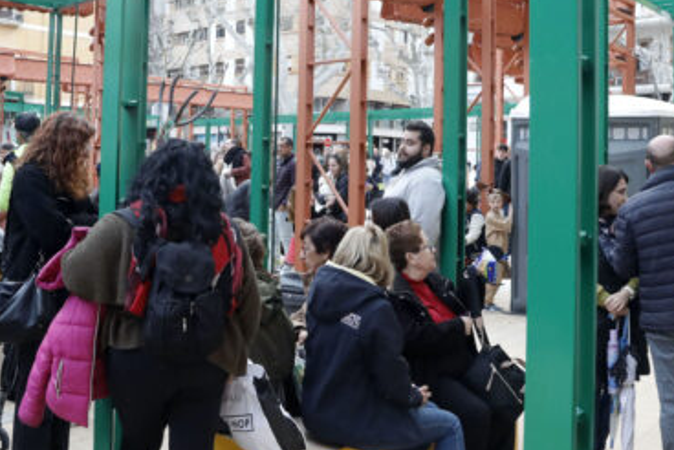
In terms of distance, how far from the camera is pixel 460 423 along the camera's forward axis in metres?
3.95

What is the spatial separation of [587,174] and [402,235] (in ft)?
5.17

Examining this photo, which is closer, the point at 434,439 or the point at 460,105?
the point at 434,439

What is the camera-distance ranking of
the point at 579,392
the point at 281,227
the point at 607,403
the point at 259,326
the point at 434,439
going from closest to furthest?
1. the point at 579,392
2. the point at 259,326
3. the point at 434,439
4. the point at 607,403
5. the point at 281,227

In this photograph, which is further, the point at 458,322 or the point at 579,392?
the point at 458,322

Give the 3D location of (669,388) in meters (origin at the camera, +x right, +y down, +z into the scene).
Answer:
(1.66, 0.81, 4.35)

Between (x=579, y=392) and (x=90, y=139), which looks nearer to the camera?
(x=579, y=392)

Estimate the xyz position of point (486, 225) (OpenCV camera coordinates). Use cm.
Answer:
(179, -2, 994)

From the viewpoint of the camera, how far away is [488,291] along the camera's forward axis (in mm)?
9503

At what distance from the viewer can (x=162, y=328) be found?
9.02 ft

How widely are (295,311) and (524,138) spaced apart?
461 centimetres

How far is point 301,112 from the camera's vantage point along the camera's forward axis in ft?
26.1

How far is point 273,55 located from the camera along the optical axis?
263 inches

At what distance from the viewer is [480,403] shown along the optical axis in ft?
13.3

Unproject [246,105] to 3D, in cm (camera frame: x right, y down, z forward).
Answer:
(-252, -332, 2106)

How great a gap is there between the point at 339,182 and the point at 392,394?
10.3 m

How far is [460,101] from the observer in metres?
5.64

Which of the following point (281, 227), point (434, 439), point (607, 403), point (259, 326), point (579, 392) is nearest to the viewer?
point (579, 392)

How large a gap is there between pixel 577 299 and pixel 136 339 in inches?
60.1

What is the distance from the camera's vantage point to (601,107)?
24.4 feet

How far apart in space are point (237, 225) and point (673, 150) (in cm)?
242

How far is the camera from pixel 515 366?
427cm

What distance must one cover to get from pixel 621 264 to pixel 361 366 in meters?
1.67
